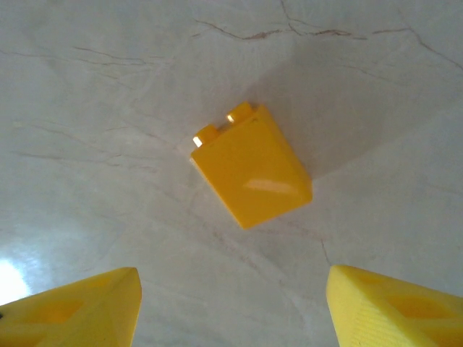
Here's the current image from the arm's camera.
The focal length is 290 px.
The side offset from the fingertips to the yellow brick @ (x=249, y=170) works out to 6mm to the right.
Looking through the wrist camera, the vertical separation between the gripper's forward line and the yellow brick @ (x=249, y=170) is 28mm up.
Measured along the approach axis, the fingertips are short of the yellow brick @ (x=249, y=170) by 26mm.
